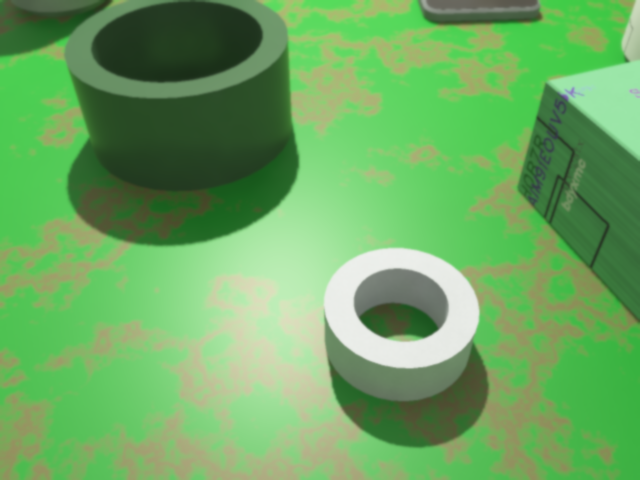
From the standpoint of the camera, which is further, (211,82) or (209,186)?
(209,186)

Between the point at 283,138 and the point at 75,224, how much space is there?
0.331ft

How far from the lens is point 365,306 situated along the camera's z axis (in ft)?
0.77

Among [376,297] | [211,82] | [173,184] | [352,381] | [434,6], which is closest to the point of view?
[352,381]

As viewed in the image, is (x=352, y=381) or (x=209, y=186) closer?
(x=352, y=381)

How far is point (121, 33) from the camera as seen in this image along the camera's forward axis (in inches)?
12.15

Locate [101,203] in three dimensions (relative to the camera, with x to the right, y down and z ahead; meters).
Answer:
(-0.096, -0.016, 0.281)

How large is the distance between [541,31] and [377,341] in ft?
0.89

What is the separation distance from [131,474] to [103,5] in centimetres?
33.0

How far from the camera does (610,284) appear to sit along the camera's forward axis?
24.3cm

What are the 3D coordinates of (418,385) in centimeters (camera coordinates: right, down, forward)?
(3.1, 4.6, 20.5)

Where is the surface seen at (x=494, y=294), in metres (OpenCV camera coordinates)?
(0.066, 0.021, 0.243)

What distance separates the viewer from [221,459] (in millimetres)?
197

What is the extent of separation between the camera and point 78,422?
0.21 meters

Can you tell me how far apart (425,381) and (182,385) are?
8.0 centimetres

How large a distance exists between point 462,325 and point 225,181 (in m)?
0.13

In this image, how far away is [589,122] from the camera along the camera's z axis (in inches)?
9.09

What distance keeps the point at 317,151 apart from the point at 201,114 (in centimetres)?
6.6

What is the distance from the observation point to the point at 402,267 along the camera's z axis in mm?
227

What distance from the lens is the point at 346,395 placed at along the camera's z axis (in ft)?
0.70

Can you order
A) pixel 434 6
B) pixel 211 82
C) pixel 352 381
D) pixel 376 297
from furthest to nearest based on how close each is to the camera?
pixel 434 6 > pixel 211 82 > pixel 376 297 > pixel 352 381

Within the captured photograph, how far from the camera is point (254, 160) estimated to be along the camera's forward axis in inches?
11.47

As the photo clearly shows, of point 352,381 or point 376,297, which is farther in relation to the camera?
point 376,297
